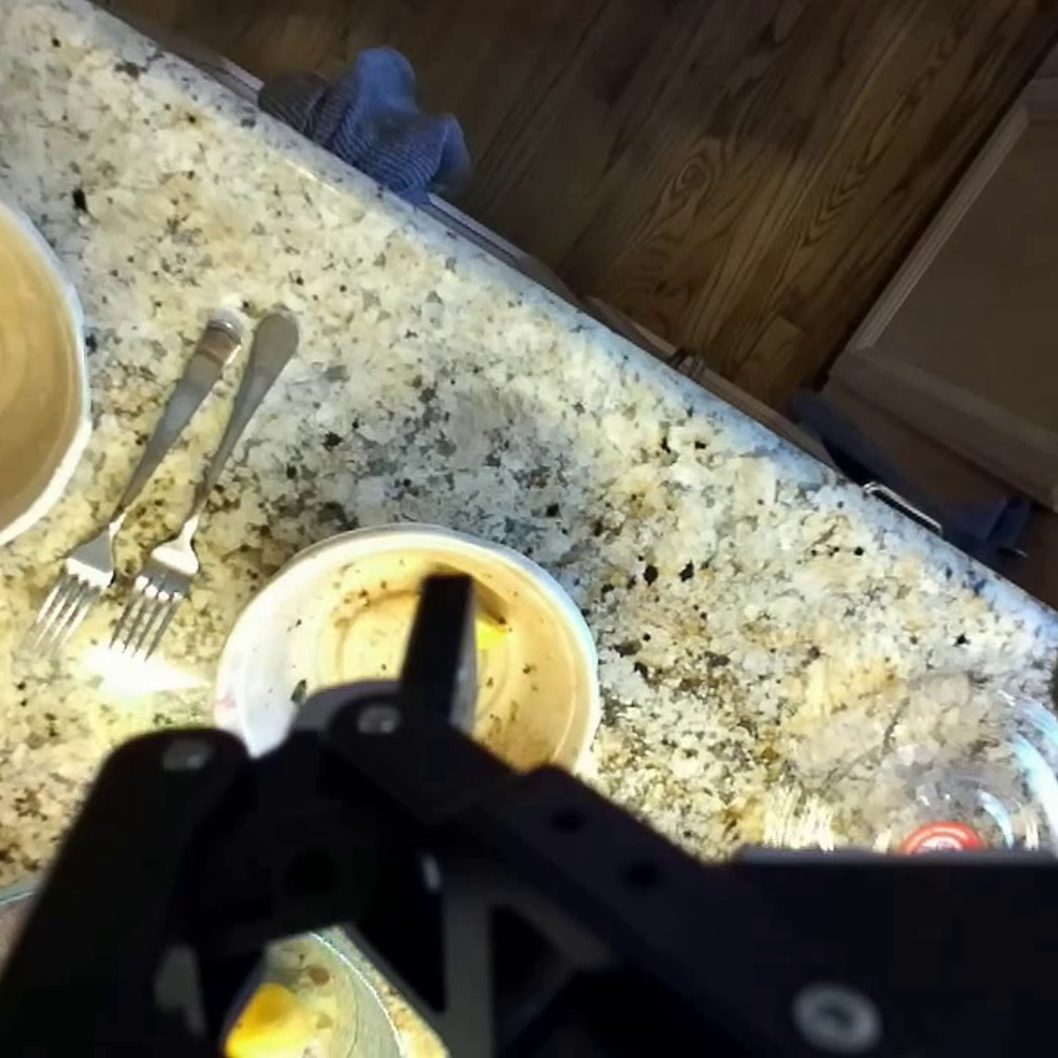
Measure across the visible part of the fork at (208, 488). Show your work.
Actual size ≈ 21.1 cm
Edge pixels: (130, 654), (290, 319)
Size in pixels = √((290 - 130)² + (654 - 319)²) = 371 px
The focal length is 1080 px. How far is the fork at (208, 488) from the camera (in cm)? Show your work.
Depth = focal length × actual size / size in pixels = 1080 × 21.1 / 371 = 61.4 cm
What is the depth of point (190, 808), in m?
0.100
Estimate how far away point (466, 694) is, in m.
0.141
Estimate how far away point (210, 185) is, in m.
0.535
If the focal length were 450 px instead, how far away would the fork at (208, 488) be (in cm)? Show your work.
Depth = focal length × actual size / size in pixels = 450 × 21.1 / 371 = 25.6 cm
